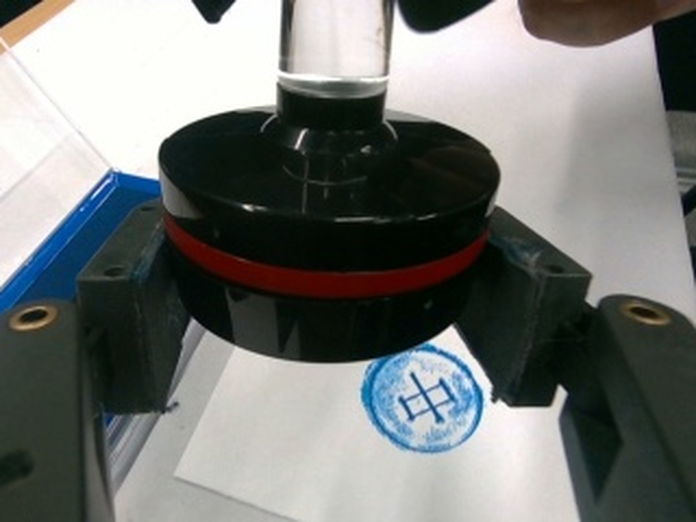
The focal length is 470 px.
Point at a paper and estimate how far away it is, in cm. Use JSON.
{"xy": [290, 451], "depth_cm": 16.3}
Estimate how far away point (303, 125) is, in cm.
7.9
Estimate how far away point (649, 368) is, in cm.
6.0
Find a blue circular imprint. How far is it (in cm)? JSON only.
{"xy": [423, 392], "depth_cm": 17.1}
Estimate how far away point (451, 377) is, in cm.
17.3
